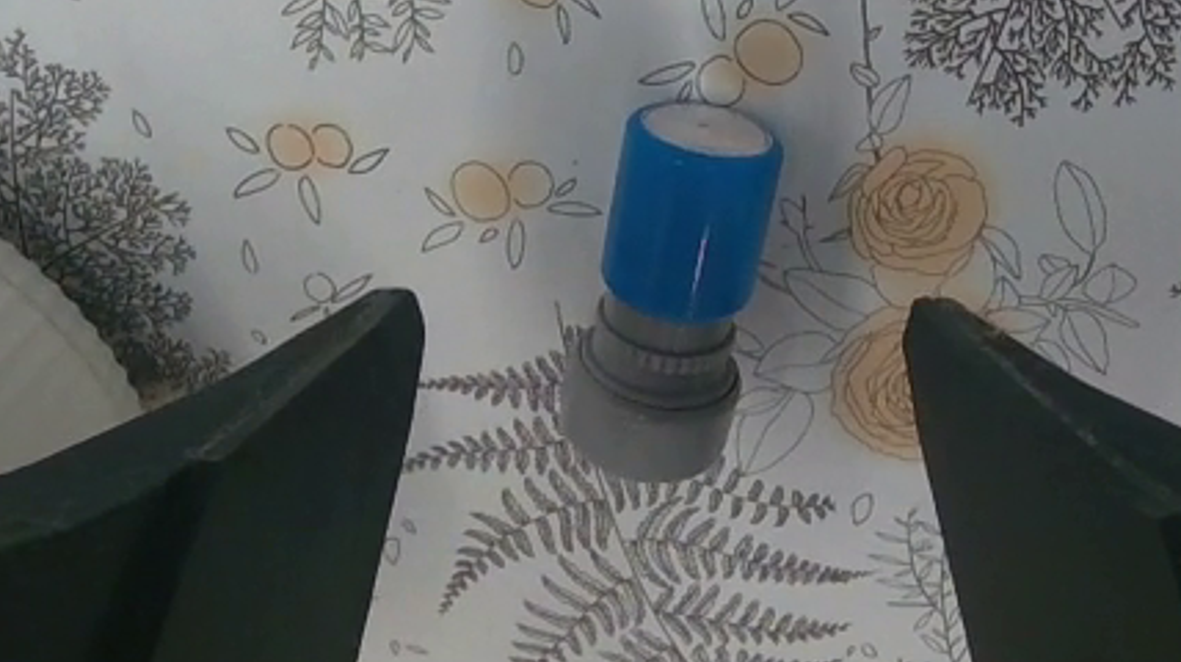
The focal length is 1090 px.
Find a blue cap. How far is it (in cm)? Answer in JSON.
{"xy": [696, 186], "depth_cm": 17.5}
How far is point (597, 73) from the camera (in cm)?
19.4
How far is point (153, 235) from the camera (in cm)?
21.5
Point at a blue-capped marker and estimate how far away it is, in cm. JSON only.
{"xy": [652, 382], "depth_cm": 18.9}
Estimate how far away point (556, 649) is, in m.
0.27
